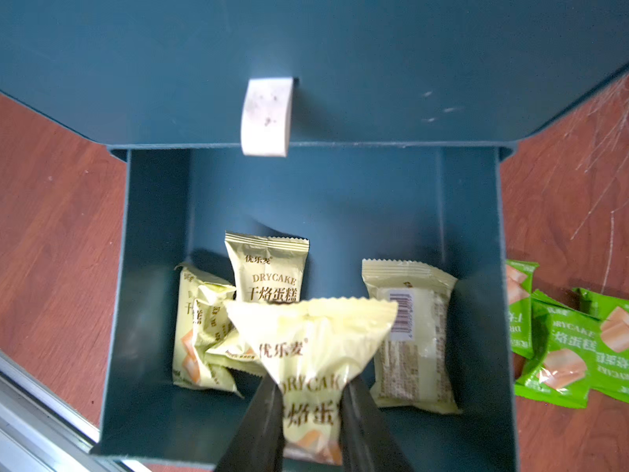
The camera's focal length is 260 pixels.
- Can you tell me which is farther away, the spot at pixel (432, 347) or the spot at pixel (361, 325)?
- The spot at pixel (432, 347)
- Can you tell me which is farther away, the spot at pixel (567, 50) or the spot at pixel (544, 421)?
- The spot at pixel (544, 421)
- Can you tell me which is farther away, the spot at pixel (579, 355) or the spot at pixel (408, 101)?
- The spot at pixel (579, 355)
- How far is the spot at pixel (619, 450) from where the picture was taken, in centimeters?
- 20.8 cm
